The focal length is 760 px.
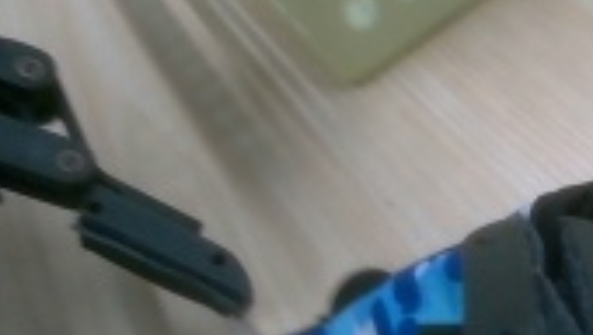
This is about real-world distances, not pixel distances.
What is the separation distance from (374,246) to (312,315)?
0.075ft

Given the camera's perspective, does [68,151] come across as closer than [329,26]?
Yes

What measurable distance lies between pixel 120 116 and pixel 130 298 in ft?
0.254

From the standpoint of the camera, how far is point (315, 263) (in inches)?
7.58

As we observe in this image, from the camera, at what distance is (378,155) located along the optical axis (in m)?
0.206

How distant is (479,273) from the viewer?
0.089 metres

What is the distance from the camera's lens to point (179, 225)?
171mm

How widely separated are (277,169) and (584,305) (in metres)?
0.144

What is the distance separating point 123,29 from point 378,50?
12.4cm

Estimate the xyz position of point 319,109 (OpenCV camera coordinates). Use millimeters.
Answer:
(8, -17, 229)

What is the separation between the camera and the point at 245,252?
20.6 centimetres

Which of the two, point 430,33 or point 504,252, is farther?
point 430,33

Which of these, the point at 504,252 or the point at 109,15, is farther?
the point at 109,15

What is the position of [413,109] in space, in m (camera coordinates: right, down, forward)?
(0.033, -0.016, 0.210)

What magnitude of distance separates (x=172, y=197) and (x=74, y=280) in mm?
35

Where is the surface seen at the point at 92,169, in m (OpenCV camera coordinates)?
(-0.041, 0.001, 0.172)

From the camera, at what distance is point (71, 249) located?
24.0 centimetres

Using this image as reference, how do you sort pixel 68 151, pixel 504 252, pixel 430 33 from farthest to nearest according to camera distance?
pixel 430 33
pixel 68 151
pixel 504 252

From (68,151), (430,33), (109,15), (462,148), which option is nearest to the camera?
(68,151)

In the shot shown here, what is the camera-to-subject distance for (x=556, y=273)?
9.5 centimetres

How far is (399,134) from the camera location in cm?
20.7

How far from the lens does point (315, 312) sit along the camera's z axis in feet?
0.601

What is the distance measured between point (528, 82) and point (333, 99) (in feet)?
0.195
